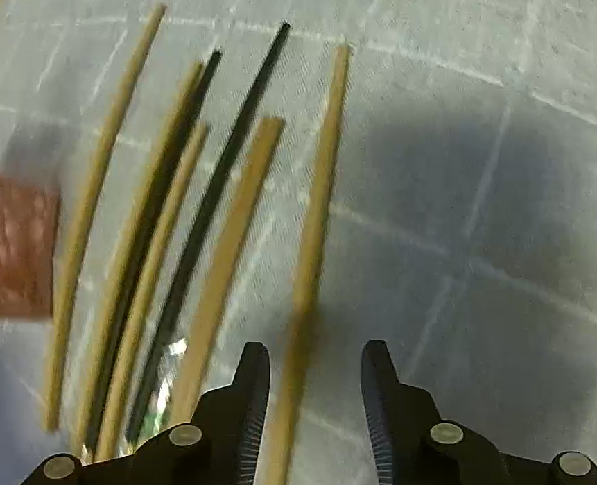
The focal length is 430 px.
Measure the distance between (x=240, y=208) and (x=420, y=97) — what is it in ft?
0.272

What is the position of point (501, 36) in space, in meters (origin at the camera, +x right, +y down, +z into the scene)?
(0.083, -0.086, 0.147)

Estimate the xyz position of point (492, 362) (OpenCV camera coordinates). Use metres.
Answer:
(0.065, 0.041, 0.130)

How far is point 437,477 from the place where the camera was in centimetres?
6.9

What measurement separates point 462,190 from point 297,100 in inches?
3.00

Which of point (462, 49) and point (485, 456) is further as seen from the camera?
point (462, 49)

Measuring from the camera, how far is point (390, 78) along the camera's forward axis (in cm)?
16.0

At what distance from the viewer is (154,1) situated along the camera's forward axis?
21.4cm

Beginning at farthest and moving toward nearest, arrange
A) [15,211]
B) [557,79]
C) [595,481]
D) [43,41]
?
[43,41] > [15,211] > [557,79] > [595,481]

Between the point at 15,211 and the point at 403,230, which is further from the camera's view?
the point at 15,211

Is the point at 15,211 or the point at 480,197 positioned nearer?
the point at 480,197

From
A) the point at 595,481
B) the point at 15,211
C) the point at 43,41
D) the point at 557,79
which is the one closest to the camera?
the point at 595,481

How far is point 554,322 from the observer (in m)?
0.125

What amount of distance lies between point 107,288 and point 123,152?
67mm

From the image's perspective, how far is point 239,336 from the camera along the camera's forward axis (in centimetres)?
15.9

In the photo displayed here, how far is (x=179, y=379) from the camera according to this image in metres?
0.163

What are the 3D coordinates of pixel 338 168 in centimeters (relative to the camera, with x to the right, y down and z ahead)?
(1.5, -2.8, 15.9)

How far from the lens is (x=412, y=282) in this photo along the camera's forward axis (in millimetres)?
143

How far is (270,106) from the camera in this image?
0.571ft

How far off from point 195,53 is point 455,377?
7.30 inches

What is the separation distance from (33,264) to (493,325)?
0.208 metres

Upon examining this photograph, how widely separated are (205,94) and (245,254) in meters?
0.079

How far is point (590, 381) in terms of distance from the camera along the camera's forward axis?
116 mm
